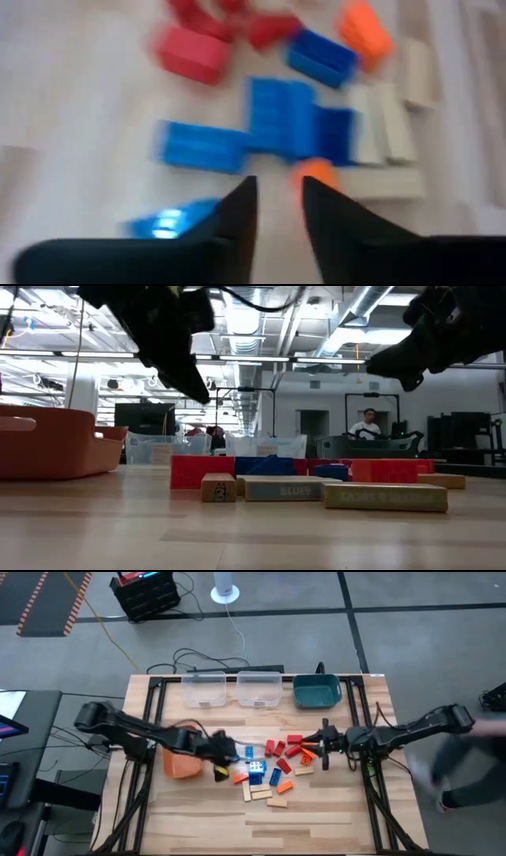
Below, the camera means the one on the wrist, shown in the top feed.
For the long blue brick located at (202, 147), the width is 0.033 metres.
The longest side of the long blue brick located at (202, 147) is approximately 0.065 metres.
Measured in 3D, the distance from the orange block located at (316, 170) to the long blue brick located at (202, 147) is 0.086 metres.
